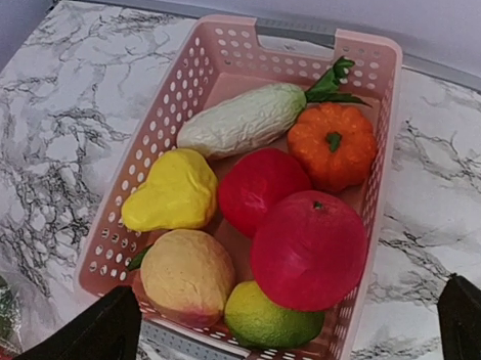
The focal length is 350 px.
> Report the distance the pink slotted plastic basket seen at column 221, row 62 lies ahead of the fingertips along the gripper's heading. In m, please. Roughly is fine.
0.33 metres
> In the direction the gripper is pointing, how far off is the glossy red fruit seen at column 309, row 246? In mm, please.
82 millimetres
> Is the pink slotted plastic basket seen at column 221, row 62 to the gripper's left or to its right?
Left
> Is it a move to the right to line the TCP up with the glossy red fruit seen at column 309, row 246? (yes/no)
Yes
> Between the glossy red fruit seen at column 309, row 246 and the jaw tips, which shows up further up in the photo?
The glossy red fruit seen at column 309, row 246
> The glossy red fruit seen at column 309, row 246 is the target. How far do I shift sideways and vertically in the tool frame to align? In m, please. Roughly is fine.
Right by 0.01 metres; down by 0.06 metres
